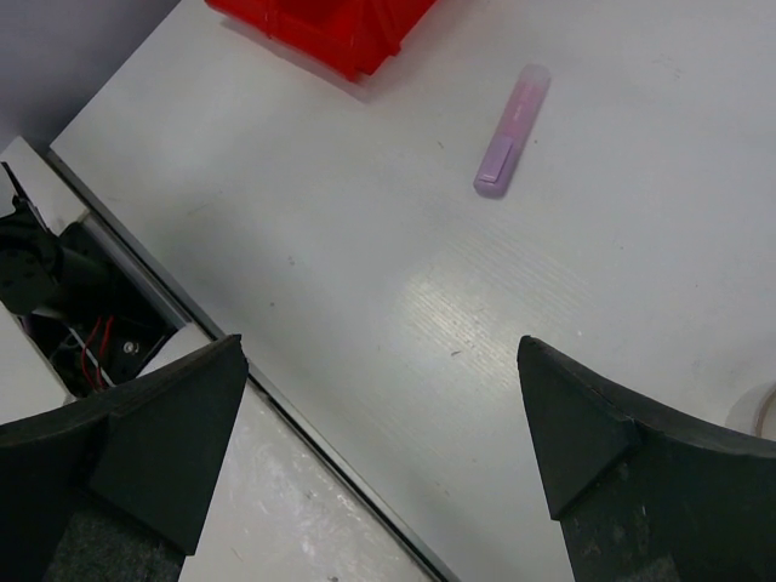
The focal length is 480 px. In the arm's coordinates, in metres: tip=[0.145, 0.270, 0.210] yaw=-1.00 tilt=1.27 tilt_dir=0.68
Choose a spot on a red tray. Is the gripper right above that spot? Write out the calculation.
Red tray: at (352, 35)
Spot straight below the gripper: (486, 417)
Offset right in the image ≈ -0.079 m
Offset up in the image ≈ 0.303 m
Image right, in the arm's axes = (cos(yaw), sin(yaw)) = (cos(-1.00), sin(-1.00)) = (0.540, -0.841)
Image up, in the arm's axes = (-sin(yaw), cos(yaw)) = (0.841, 0.540)
Move = offset right × image right + offset up × image up = -0.079 × (0.540, -0.841) + 0.303 × (0.841, 0.540) = (0.212, 0.230) m
New position = tip + move = (0.145, 0.270) + (0.212, 0.230) = (0.357, 0.500) m
Length of the move = √(0.212² + 0.230²) = 0.313 m
Lined up (within 0.02 m)? 0.313 ≥ 0.02, so no
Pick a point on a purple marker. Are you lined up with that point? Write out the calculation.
Purple marker: at (500, 164)
Spot straight below the gripper: (486, 417)
Offset right in the image ≈ 0.026 m
Offset up in the image ≈ 0.183 m
Image right, in the arm's axes = (cos(yaw), sin(yaw)) = (cos(-1.00), sin(-1.00)) = (0.540, -0.841)
Image up, in the arm's axes = (-sin(yaw), cos(yaw)) = (0.841, 0.540)
Move = offset right × image right + offset up × image up = 0.026 × (0.540, -0.841) + 0.183 × (0.841, 0.540) = (0.168, 0.077) m
New position = tip + move = (0.145, 0.270) + (0.168, 0.077) = (0.313, 0.347) m
Length of the move = √(0.168² + 0.077²) = 0.185 m
Lined up (within 0.02 m)? 0.185 ≥ 0.02, so no
